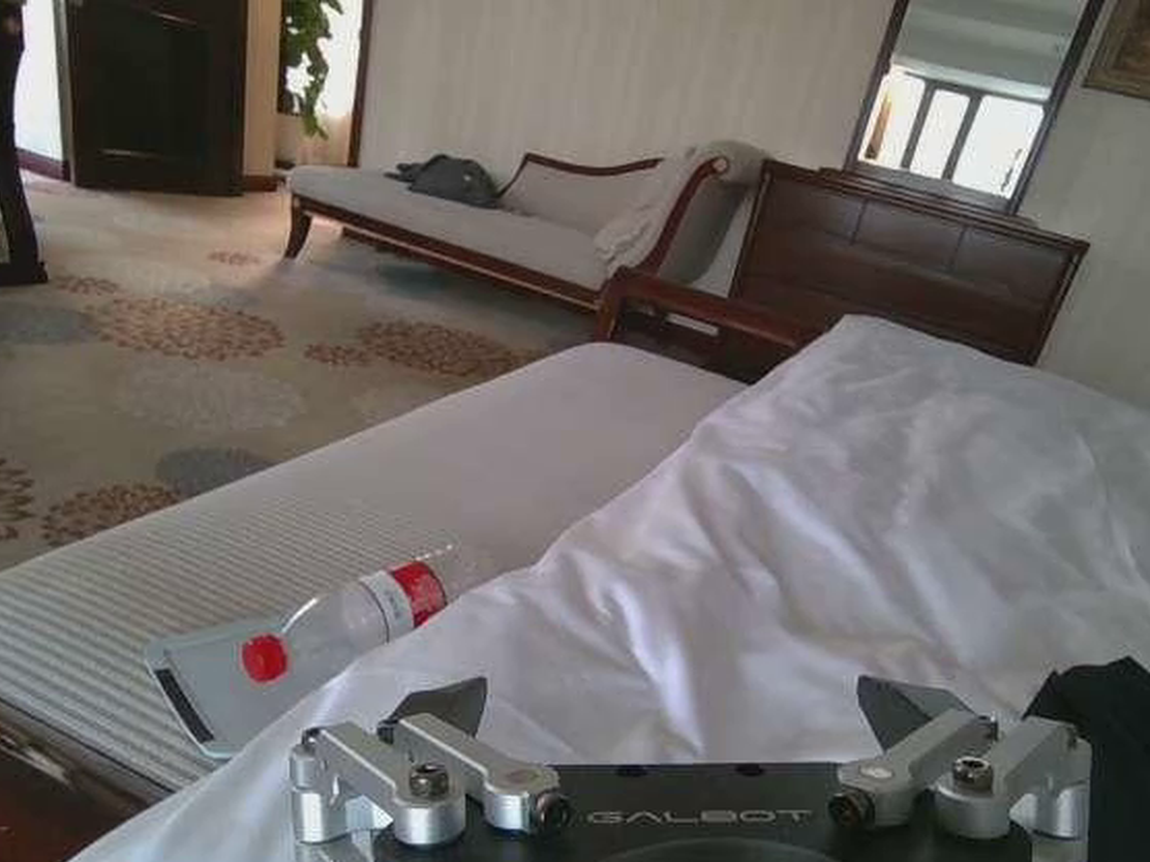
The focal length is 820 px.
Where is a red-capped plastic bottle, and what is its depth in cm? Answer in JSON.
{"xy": [348, 621], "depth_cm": 59.9}
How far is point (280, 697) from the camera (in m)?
0.56
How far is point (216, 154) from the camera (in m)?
4.05
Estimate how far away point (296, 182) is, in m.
3.31
